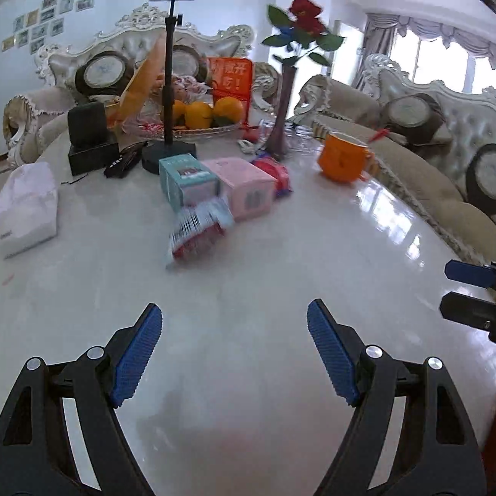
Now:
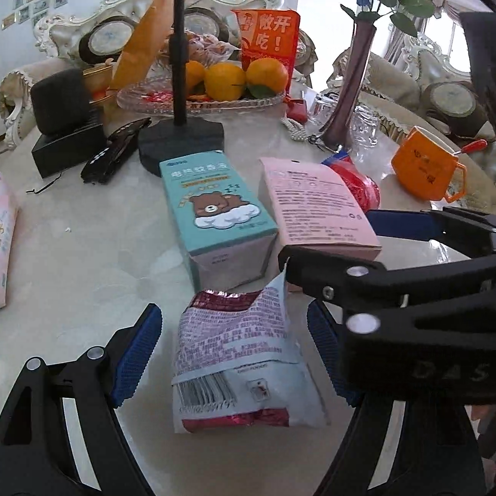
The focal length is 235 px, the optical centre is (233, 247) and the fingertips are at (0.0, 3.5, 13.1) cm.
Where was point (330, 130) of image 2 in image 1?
[270, 144]
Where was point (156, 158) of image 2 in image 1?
[155, 161]
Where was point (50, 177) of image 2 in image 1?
[79, 175]
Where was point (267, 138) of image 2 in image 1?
[226, 153]
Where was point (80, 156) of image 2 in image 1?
[102, 162]
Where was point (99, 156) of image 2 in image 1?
[116, 163]
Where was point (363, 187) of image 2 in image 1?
[278, 170]
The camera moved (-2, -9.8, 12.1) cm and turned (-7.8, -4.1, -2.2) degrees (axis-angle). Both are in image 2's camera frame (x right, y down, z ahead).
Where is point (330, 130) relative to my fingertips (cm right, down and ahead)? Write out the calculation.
In image 1: (270, 144)
Lens distortion: too large to triangulate
Depth: about 26.7 cm
Right of the camera: about 12.9 cm
Down from the camera: about -15.7 cm
Offset = (right, down, depth) - fingertips = (12.9, -15.7, 26.7) - (0.0, 3.5, 13.1) = (12.9, -19.2, 13.6) cm
Between the fingers? no
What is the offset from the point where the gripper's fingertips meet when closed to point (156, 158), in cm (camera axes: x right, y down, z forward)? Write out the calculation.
In image 1: (155, 161)
Lens distortion: too large to triangulate
Depth: about 20.3 cm
Right of the camera: about -7.3 cm
Down from the camera: about -8.5 cm
Offset = (right, down, depth) - fingertips = (-7.3, -8.5, 20.3) - (0.0, 3.5, 13.1) = (-7.3, -12.0, 7.2) cm
Between the fingers? no
